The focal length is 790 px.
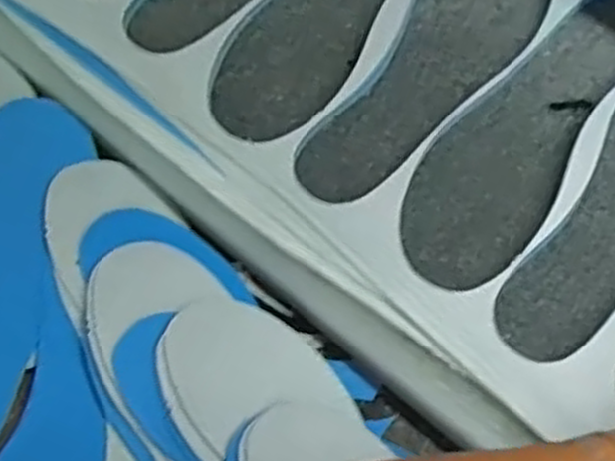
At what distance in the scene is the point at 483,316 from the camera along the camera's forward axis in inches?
18.63

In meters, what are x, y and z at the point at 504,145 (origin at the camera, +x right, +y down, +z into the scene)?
(0.131, -0.055, 0.532)

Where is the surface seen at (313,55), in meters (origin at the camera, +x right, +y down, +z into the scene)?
(0.005, -0.120, 0.572)

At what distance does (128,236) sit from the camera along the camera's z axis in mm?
525

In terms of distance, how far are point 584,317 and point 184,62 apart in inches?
12.51

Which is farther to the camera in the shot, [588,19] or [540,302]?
[588,19]

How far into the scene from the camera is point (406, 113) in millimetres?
549

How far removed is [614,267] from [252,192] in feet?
0.76

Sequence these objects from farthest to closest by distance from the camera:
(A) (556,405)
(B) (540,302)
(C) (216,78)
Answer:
(C) (216,78) → (B) (540,302) → (A) (556,405)

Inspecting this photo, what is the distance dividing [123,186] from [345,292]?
171 mm

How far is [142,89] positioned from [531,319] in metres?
0.30

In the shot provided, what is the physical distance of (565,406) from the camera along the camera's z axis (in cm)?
43.7

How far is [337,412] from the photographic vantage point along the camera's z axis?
0.47m

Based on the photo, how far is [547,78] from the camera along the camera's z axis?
55.5 cm

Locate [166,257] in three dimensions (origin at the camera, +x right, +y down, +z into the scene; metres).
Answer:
(-0.091, 0.019, 0.523)

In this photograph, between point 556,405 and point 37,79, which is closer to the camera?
point 556,405

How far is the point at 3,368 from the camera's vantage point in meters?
0.46

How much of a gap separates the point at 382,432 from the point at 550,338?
118 millimetres

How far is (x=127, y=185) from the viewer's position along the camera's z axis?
55.0cm

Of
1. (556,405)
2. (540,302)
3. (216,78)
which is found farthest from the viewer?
(216,78)

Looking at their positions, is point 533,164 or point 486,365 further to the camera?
point 533,164

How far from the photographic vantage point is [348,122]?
21.38 inches

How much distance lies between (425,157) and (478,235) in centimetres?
6.3
